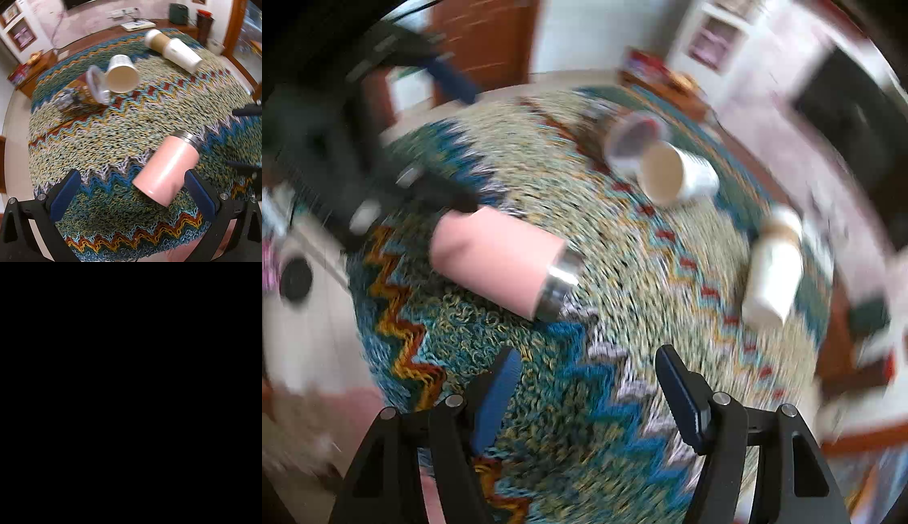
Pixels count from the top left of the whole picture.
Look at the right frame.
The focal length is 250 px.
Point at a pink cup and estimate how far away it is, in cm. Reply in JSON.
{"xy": [501, 262], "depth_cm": 14.8}
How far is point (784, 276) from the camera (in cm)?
20.2
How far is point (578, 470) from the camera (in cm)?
15.1
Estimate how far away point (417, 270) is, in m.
0.187
